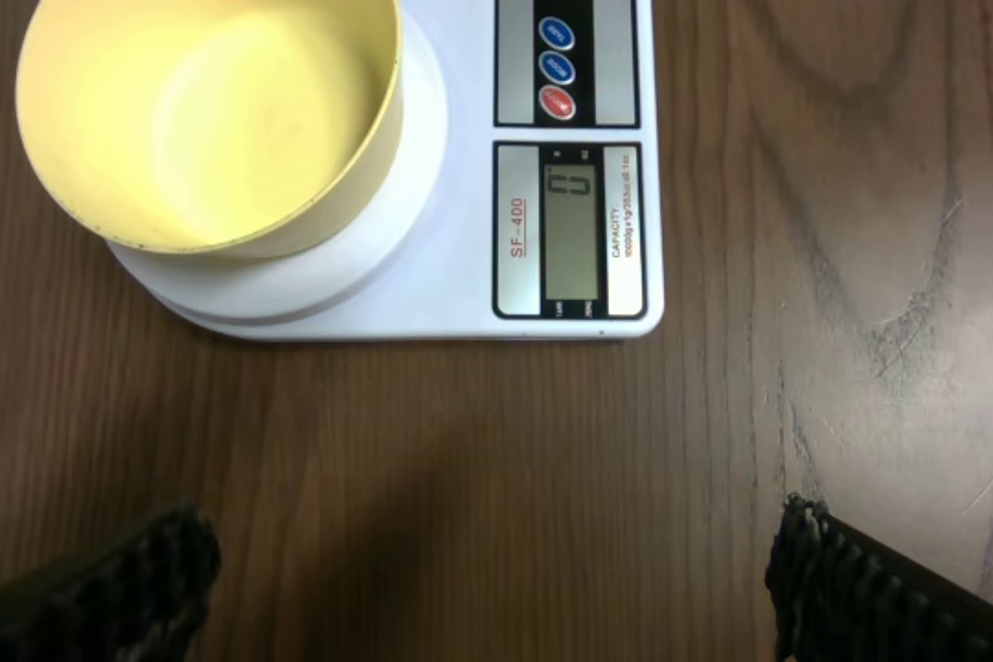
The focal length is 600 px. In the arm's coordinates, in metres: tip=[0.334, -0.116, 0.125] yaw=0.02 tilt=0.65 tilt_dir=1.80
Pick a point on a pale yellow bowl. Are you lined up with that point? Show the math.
Pale yellow bowl: at (212, 107)
Where the gripper would land, going straight down: (547, 484)
Gap right in the image ≈ -0.118 m
Gap up in the image ≈ 0.134 m
Image right, in the arm's axes = (cos(yaw), sin(yaw)) = (cos(0.02), sin(0.02)) = (1.000, 0.020)
Image up, in the arm's axes = (-sin(yaw), cos(yaw)) = (-0.020, 1.000)
Move = gap right * image right + gap up * image up = -0.118 * (1.000, 0.020) + 0.134 * (-0.020, 1.000) = (-0.121, 0.132) m
Target = tip + move = (0.334, -0.116) + (-0.121, 0.132) = (0.213, 0.016) m
Distance to move = sqrt((-0.121)^2 + 0.132^2) = 0.179 m
Lined up (within 0.02 m)? 0.179 >= 0.02, so no
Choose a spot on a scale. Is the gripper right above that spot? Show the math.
Scale: at (499, 247)
Where the gripper would land, going straight down: (547, 484)
Gap right in the image ≈ -0.015 m
Gap up in the image ≈ 0.084 m
Image right, in the arm's axes = (cos(yaw), sin(yaw)) = (cos(0.02), sin(0.02)) = (1.000, 0.020)
Image up, in the arm's axes = (-sin(yaw), cos(yaw)) = (-0.020, 1.000)
Move = gap right * image right + gap up * image up = -0.015 * (1.000, 0.020) + 0.084 * (-0.020, 1.000) = (-0.017, 0.084) m
Target = tip + move = (0.334, -0.116) + (-0.017, 0.084) = (0.317, -0.032) m
Distance to move = sqrt((-0.017)^2 + 0.084^2) = 0.086 m
Lined up (within 0.02 m)? 0.086 >= 0.02, so no
